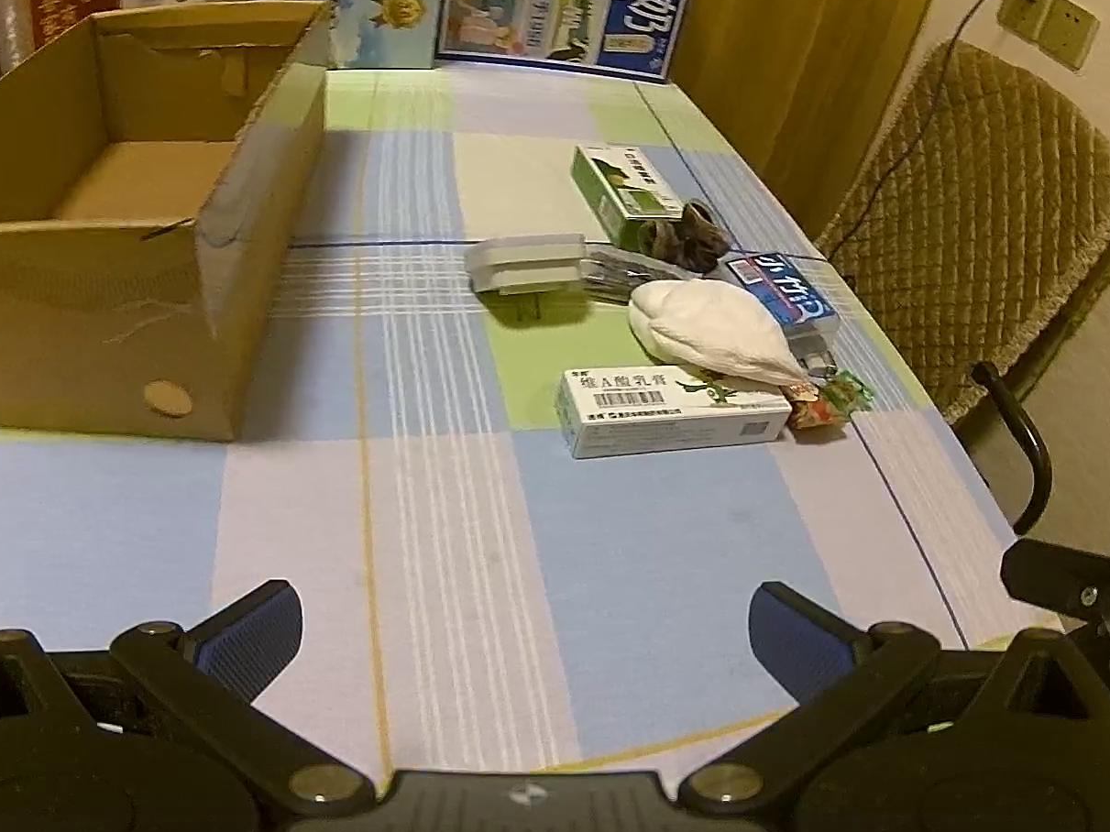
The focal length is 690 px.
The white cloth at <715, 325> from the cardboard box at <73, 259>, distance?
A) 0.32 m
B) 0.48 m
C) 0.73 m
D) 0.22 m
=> A
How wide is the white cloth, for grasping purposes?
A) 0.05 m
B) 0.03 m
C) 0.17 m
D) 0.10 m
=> D
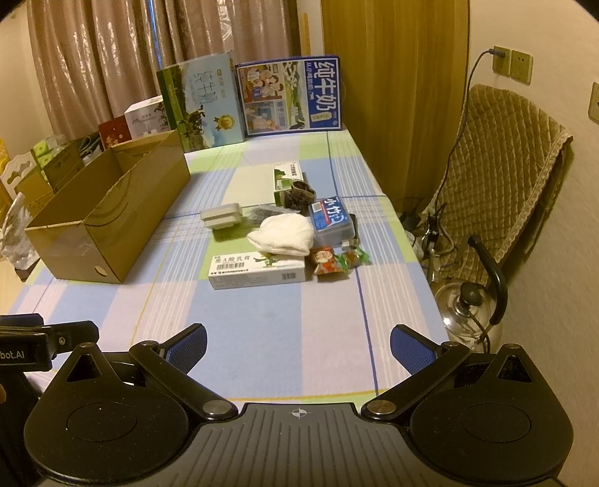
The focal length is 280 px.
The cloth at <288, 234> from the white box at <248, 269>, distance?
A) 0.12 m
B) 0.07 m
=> B
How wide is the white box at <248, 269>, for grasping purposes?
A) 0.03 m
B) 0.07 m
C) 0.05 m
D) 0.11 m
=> C
